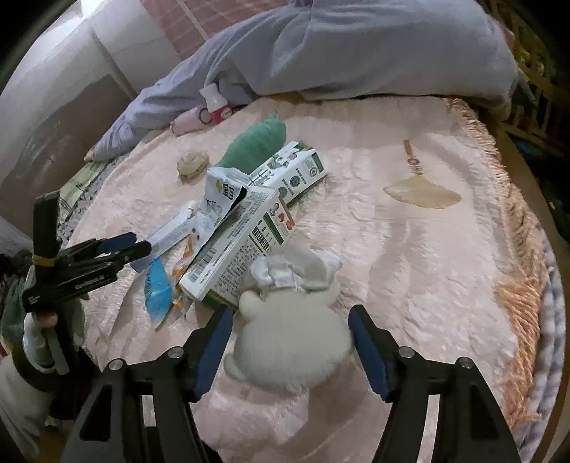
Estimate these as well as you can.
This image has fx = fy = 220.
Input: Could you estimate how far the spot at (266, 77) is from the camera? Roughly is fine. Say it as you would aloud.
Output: twenty-eight centimetres
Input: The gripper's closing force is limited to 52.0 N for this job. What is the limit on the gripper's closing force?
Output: 52.0 N
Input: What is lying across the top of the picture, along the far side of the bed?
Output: It is a large, bunched-up grey-blue piece of bedding or fabric.
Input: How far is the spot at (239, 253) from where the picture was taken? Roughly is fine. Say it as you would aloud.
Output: fifteen centimetres
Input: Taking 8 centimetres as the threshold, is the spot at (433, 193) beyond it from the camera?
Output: yep
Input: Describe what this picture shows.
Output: A gripper with black fingers reaches over a bed with a pale pink cover, where boxes and assorted small items are piled, while another black robotic gripper is visible at the left.
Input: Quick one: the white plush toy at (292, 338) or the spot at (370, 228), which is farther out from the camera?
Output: the spot at (370, 228)
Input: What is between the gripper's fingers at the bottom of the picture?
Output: A pale, soft-looking object like a plush toy is between the two black fingers.
